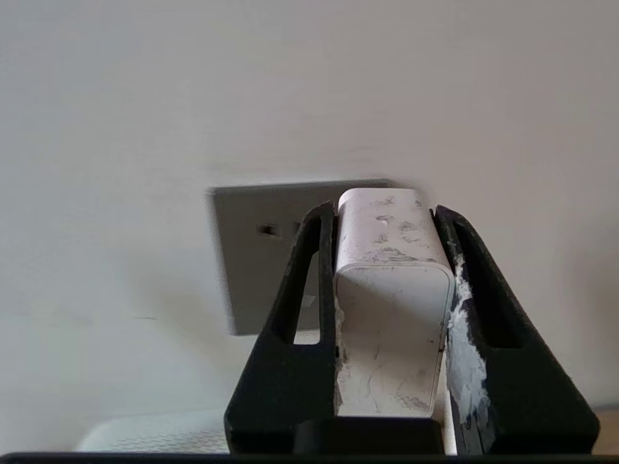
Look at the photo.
For the adapter at <393, 303> versus pixel <607, 232>, closer to the camera is the adapter at <393, 303>.
In this image, the depth of the wall socket at <251, 257> is roughly 0.220 m.
Checking pixel <204, 129> against pixel <221, 363>, the farther from the camera turns out to be pixel <221, 363>.
The adapter at <393, 303> lies at a distance from pixel <607, 232> of about 0.202 m.
With pixel <295, 415> set to zero depth, pixel <68, 376> sits at 0.195 m.
The distance from the camera to pixel <17, 199> is 0.212 m.
Straight-line distance, pixel <68, 376> to the wall socket at <251, 257>: 0.139 m.
The straight-line distance between pixel <513, 154> and pixel <17, 199> is 0.243 m.
